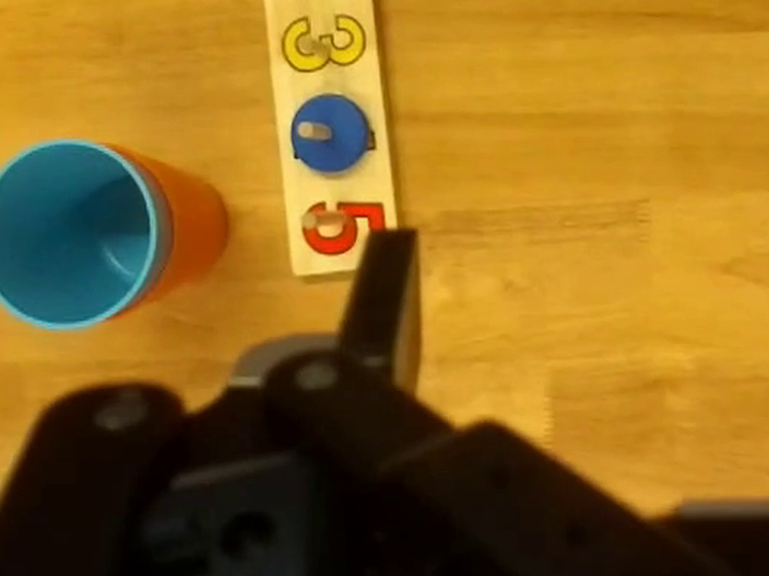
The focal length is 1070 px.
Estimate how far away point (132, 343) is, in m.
0.544
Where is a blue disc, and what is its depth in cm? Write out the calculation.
Location: (334, 140)
Edge pixels: (300, 106), (356, 161)
Size in pixels = √((356 - 300)² + (161 - 106)²) = 78 px
True size ≈ 4.0 cm
Depth = focal length × true size / size in pixels = 1070 × 4.0 / 78 = 54.9 cm
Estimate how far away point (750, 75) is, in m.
0.511
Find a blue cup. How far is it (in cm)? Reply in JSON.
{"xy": [75, 213], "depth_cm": 50.9}
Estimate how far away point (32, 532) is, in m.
0.089
